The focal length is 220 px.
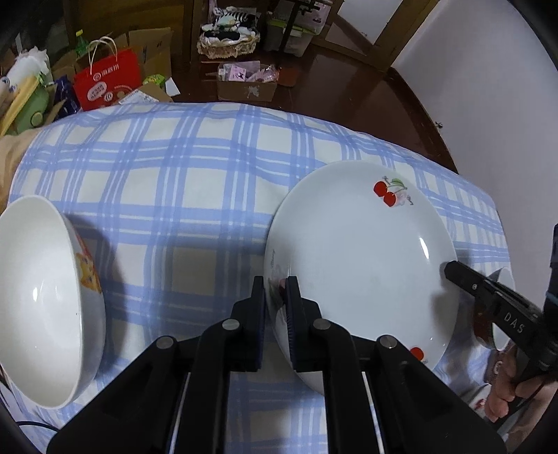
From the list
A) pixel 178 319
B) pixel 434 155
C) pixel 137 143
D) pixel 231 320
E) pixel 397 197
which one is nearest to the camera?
pixel 231 320

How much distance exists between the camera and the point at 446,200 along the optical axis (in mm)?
207

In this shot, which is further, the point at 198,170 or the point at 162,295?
the point at 198,170

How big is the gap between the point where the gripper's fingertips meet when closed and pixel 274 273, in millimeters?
10

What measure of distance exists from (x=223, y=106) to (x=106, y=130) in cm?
11.6

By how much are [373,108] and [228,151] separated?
1282 mm

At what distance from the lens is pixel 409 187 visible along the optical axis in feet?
0.560

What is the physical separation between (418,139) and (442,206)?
51.79 inches

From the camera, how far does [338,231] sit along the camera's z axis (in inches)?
6.16

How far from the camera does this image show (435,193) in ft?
0.666

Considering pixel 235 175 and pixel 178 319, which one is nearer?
pixel 178 319

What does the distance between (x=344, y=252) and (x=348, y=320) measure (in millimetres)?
51

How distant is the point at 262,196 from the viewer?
0.145 m

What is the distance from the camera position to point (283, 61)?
0.958 meters

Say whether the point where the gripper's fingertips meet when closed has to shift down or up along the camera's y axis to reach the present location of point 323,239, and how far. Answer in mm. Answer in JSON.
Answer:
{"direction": "up", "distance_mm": 26}

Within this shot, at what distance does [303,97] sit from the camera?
867 millimetres

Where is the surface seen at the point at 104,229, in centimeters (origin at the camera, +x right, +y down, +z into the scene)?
(-12.1, 0.2, 11.6)

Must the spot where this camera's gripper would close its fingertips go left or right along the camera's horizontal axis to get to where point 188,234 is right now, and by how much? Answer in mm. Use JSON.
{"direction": "left", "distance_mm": 55}

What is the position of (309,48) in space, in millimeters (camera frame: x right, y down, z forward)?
(243, -1288, 1141)

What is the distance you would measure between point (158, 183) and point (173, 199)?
0.018 meters

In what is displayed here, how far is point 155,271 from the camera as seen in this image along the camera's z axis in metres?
0.118

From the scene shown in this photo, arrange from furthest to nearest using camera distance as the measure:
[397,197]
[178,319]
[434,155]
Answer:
[434,155]
[397,197]
[178,319]

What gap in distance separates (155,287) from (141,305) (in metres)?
0.016

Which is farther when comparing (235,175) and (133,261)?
(235,175)

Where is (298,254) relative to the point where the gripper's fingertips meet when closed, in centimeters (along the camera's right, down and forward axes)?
(1.5, -1.7, 1.0)

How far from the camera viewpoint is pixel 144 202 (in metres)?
0.127

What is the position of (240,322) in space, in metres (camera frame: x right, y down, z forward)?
(-0.014, 0.037, 0.077)
